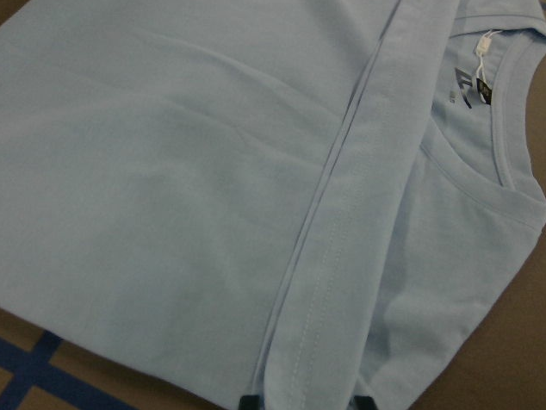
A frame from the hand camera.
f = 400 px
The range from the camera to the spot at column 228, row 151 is 0.242 m.
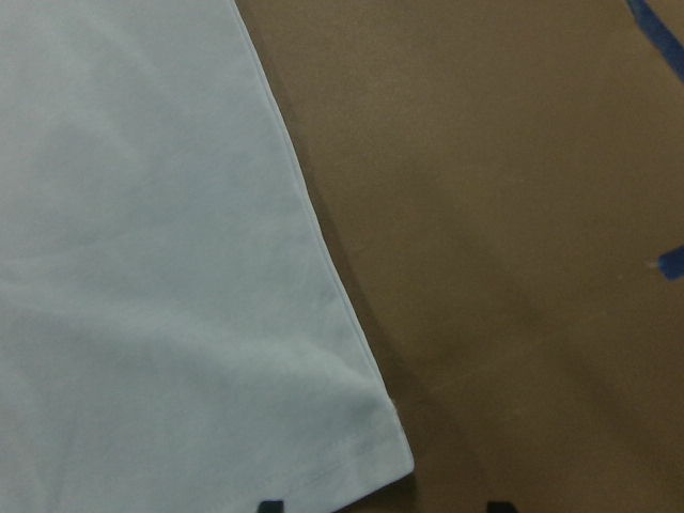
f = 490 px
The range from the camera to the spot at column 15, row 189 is 0.236 m.
